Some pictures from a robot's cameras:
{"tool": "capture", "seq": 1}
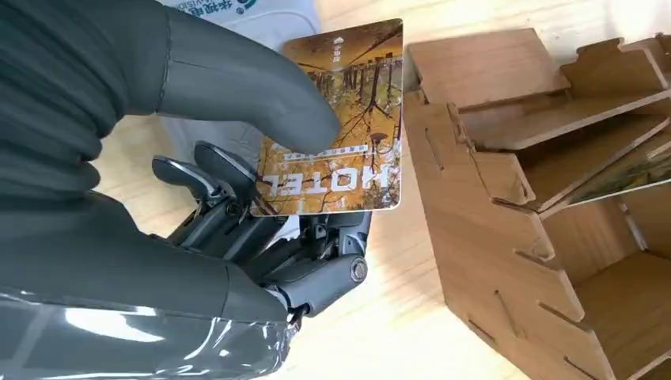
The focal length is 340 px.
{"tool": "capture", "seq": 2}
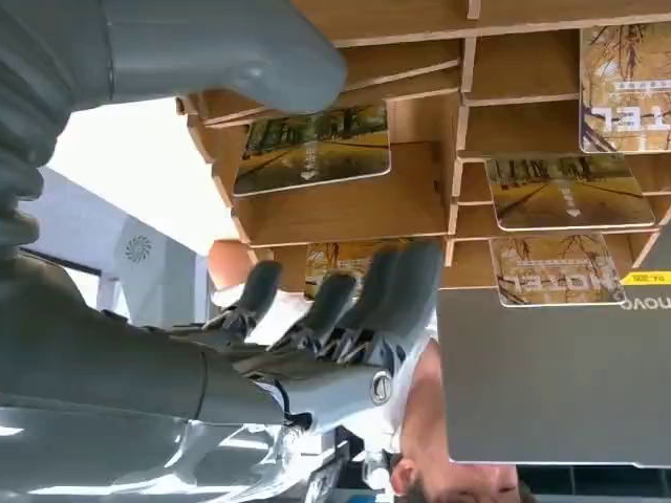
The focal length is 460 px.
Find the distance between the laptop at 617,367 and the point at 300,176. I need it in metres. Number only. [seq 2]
0.308
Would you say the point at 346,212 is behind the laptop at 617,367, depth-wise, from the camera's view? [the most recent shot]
no
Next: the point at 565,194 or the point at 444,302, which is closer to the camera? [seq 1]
point at 565,194
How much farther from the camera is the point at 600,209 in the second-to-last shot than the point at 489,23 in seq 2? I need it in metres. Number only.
0.083
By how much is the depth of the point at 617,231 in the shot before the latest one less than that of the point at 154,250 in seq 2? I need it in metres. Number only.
1.232
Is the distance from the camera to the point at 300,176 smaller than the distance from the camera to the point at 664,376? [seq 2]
yes
